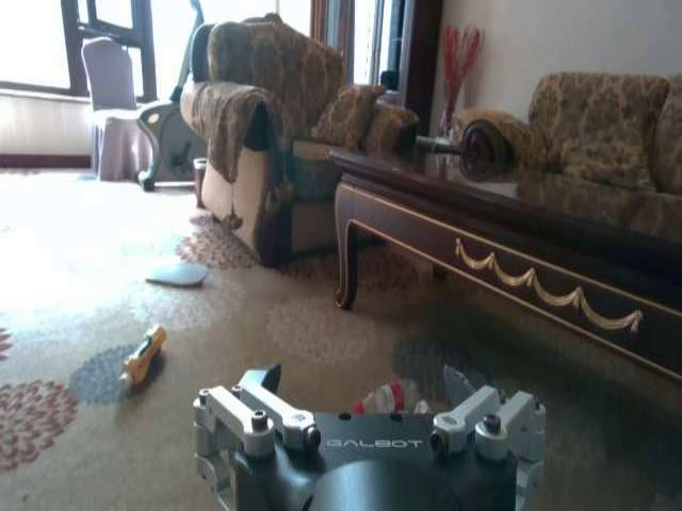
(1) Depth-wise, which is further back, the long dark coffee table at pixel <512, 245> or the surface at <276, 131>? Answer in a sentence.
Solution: Of the pair the long dark coffee table at pixel <512, 245> and the surface at <276, 131>, the one farther out is the surface at <276, 131>.
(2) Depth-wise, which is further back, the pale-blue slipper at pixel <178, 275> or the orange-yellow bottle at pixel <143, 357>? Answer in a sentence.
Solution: Of the pair the pale-blue slipper at pixel <178, 275> and the orange-yellow bottle at pixel <143, 357>, the one farther out is the pale-blue slipper.
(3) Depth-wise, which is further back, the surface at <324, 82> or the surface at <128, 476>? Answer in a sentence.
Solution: Of the pair the surface at <324, 82> and the surface at <128, 476>, the one farther out is the surface at <324, 82>.
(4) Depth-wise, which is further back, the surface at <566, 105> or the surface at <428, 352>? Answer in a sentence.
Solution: Of the pair the surface at <566, 105> and the surface at <428, 352>, the one farther out is the surface at <566, 105>.
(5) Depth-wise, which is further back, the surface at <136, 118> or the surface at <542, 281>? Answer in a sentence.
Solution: Of the pair the surface at <136, 118> and the surface at <542, 281>, the one farther out is the surface at <136, 118>.
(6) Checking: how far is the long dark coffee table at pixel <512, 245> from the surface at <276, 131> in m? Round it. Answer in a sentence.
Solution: The segment joining the long dark coffee table at pixel <512, 245> and the surface at <276, 131> has a length of 1.1 m.
